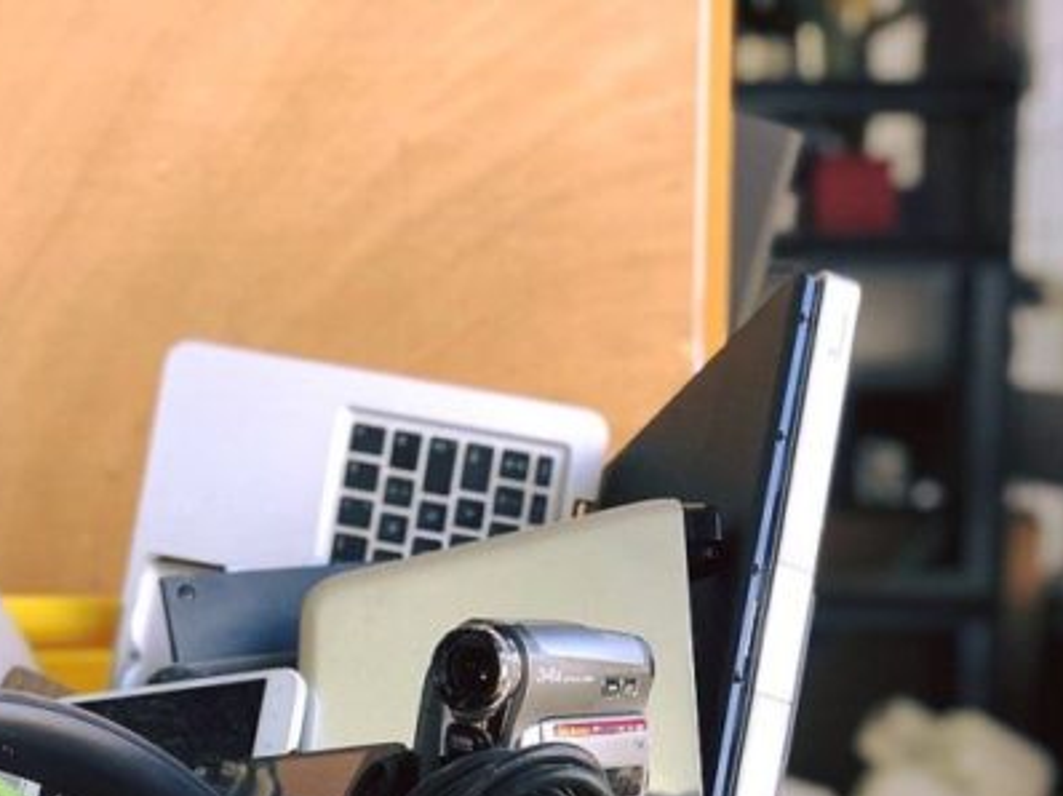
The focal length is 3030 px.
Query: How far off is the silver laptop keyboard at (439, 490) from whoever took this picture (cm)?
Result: 154.0
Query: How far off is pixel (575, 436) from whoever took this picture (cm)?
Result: 152.2
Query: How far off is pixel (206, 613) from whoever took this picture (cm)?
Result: 143.7
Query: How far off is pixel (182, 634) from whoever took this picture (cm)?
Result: 143.2
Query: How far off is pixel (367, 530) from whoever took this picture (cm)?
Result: 155.5
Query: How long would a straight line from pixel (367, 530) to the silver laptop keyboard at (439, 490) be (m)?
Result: 0.044
